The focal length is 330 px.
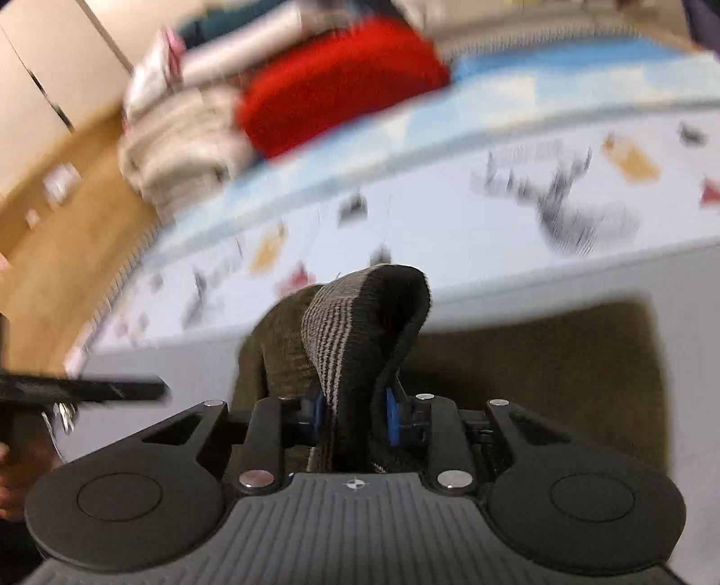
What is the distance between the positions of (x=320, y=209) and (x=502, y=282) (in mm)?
364

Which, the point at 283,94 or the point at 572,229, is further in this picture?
the point at 283,94

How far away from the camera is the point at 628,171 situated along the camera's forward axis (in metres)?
0.30

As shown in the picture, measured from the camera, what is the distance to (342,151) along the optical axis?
68.9cm

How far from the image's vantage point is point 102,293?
986 millimetres

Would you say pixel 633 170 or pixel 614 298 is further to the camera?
pixel 633 170

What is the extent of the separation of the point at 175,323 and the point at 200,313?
3.16 inches

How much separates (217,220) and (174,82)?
55.9 centimetres

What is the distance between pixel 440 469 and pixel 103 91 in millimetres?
1808

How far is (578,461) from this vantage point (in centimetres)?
5.6

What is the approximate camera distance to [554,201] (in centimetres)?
33.5

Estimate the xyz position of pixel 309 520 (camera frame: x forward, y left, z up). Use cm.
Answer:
(4.7, 0.8, -3.6)

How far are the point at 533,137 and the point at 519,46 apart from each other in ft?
2.17

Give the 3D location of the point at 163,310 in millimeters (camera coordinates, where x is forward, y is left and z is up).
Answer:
(643, 417, -14)

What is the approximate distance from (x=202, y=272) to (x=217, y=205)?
31.6 centimetres

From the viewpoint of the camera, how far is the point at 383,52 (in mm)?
621

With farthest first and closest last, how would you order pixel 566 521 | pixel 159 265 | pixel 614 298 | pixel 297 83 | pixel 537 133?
pixel 159 265
pixel 297 83
pixel 537 133
pixel 614 298
pixel 566 521

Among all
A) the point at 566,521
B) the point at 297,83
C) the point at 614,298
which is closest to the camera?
the point at 566,521

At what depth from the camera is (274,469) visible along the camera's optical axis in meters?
0.06

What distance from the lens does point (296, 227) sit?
0.57m

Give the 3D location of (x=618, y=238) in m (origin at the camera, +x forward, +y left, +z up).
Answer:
(0.264, -0.264, 0.066)

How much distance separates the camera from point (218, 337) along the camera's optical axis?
0.47 m

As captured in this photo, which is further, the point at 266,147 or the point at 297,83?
the point at 266,147
